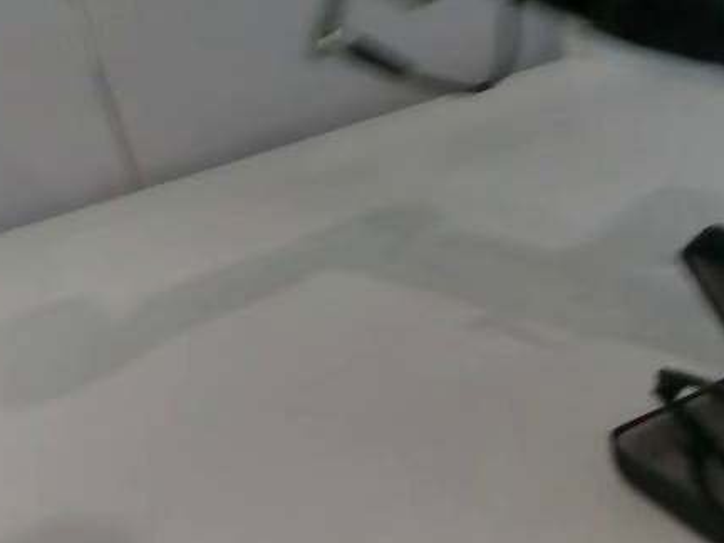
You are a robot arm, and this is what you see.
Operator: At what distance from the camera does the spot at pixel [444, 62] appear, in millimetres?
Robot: 824 mm.
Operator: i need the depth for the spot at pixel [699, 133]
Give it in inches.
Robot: 23.0 in.
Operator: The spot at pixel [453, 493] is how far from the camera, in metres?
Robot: 0.346 m.
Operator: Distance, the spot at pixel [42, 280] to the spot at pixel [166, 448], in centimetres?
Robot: 25.3 cm.
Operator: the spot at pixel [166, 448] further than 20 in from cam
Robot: No.
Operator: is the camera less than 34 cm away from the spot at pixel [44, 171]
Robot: No.
